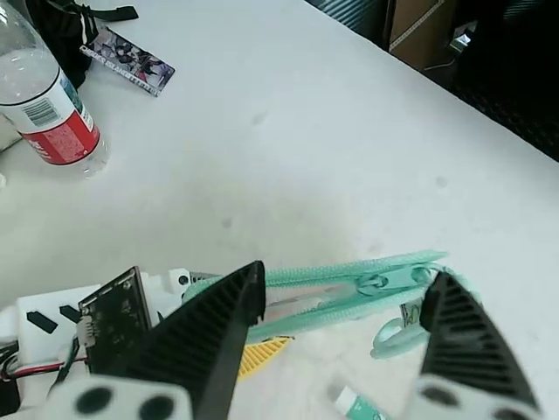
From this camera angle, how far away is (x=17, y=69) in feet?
0.988

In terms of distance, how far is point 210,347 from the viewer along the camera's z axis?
0.302 feet

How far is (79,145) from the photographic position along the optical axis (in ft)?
1.226

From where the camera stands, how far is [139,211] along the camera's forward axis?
39.9 cm

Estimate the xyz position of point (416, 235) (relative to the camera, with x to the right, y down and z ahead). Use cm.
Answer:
(12.6, 2.6, 39.2)

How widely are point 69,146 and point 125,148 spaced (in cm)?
7.0

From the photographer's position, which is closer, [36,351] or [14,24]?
[36,351]

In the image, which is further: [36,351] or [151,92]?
[151,92]

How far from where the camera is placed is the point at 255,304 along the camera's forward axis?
12.6 centimetres

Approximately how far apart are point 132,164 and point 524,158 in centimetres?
42.6

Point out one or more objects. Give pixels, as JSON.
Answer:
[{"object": "pouch", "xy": [306, 276]}]

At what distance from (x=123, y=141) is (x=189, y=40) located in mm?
169

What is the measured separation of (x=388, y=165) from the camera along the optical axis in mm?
428

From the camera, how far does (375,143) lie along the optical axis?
0.442 m

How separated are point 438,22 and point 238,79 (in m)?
0.952

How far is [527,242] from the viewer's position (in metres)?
0.390

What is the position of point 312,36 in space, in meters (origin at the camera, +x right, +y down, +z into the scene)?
(0.030, -0.227, 0.516)

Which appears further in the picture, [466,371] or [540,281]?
[540,281]
